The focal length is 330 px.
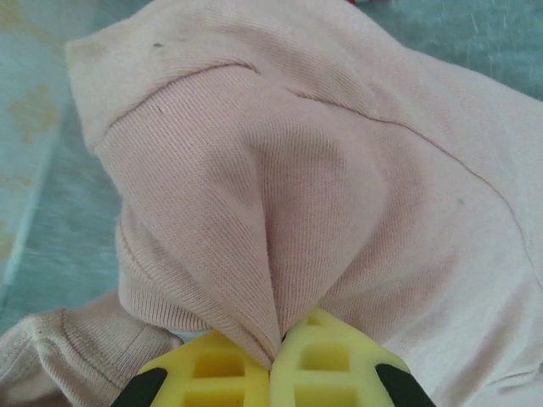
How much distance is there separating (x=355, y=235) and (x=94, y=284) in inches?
9.89

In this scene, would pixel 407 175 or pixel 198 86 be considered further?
pixel 407 175

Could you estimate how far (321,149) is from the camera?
0.087m

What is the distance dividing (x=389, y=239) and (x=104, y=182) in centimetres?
24.1

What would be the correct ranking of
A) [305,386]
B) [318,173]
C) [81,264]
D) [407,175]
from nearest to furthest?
[305,386] < [318,173] < [407,175] < [81,264]

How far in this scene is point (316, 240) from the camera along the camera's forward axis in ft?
0.290

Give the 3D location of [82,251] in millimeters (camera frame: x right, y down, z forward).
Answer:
(-155, 39, 278)

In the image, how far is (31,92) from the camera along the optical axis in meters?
0.295

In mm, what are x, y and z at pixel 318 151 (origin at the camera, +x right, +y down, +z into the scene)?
(13, -14, 87)

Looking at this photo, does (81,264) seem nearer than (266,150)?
No

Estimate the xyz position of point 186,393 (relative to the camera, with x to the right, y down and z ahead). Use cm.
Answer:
(-1.5, 3.5, 6.1)

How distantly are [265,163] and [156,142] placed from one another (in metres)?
0.026

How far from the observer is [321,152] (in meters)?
0.088

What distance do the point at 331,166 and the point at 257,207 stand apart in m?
0.024

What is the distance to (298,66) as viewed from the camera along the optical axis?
9.0 cm

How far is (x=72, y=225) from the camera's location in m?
0.280

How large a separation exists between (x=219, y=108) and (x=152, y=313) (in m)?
0.053

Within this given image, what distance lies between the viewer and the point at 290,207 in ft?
0.286

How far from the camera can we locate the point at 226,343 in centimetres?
7.8

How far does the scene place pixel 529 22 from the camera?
0.203 metres

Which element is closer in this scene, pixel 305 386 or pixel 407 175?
pixel 305 386

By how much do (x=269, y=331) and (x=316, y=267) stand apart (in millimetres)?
22

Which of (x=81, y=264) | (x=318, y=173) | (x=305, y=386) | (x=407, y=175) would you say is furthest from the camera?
(x=81, y=264)
